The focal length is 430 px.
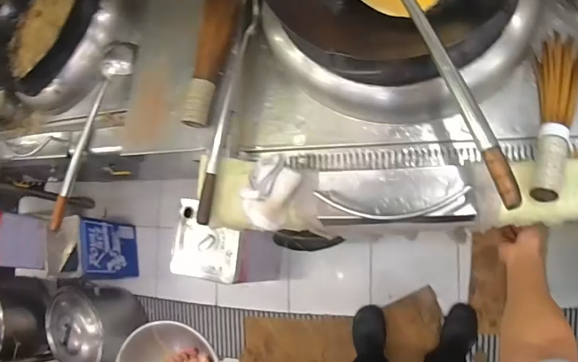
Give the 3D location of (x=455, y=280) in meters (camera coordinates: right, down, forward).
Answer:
(0.580, 0.362, 1.406)

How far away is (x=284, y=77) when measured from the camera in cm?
82.1

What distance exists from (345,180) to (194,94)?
326 millimetres

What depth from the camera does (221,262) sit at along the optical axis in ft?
4.317

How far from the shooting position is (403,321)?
54.79 inches

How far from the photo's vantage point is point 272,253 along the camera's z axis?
1500 millimetres

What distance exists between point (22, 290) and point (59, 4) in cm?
167.0

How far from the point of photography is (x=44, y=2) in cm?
107.7

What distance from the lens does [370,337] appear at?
4.667 feet

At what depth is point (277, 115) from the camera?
0.832m

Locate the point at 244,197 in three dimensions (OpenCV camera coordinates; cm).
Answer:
(-7.5, 2.8, 71.3)

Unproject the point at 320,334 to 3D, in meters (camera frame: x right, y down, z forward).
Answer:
(0.105, 0.578, 1.531)

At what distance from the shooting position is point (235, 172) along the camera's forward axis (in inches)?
30.80

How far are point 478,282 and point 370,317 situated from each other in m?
0.404

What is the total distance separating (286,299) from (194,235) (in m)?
0.492

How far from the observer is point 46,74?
40.67 inches

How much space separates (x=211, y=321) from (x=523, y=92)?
1.515 metres
